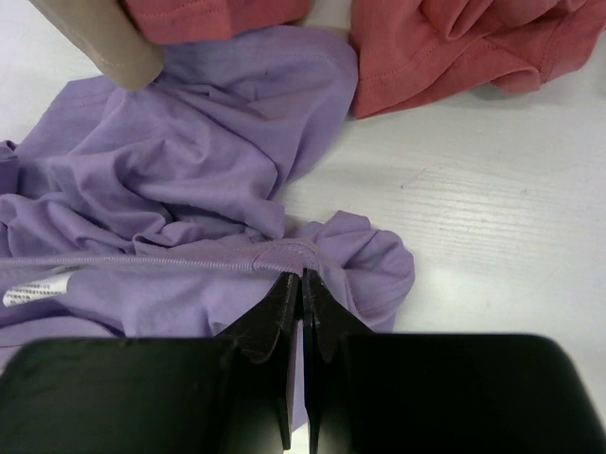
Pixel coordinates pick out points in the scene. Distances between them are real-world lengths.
How far is the point at <585, 323> to the point at <223, 129>? Tell me briefly.
Answer:
25.3 centimetres
Estimate depth: the point at <299, 183>. Tell me briefly.
Answer:
It's about 24.8 centimetres away.
Between the point at <217, 46> and the point at <17, 177>, which is further from where the shot was taken? Tell me briefly.
Answer:
The point at <17, 177> is the more distant one.
distance from camera to the point at <443, 255>? Tell me briefly.
Answer:
The depth is 23.9 centimetres.
Find the distance between the point at <223, 129> and the camera. Tell me briefly.
Answer:
The depth is 22.3 centimetres.
